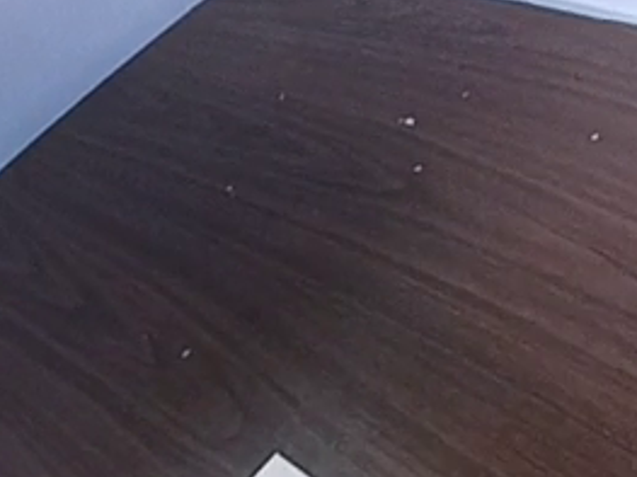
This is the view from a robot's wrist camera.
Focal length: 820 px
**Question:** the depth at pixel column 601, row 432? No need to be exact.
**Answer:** Its depth is about 38 centimetres.

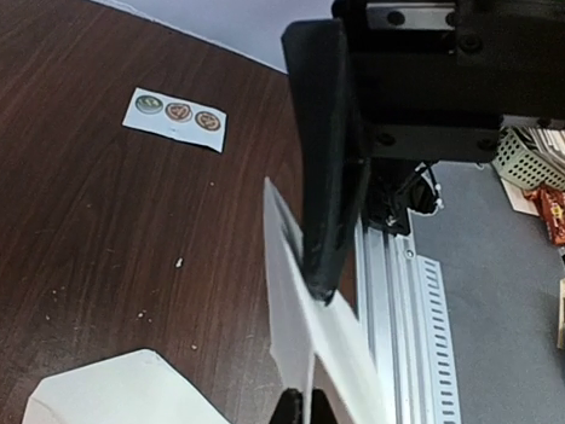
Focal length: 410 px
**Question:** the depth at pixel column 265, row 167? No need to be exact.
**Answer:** Its depth is about 46 centimetres.

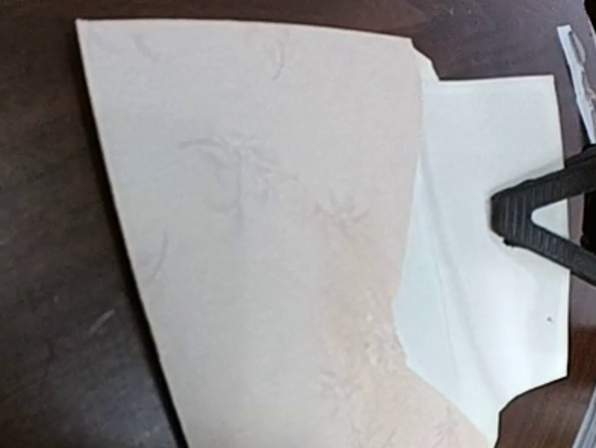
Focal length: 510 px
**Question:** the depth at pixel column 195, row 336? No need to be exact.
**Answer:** Its depth is about 9 centimetres.

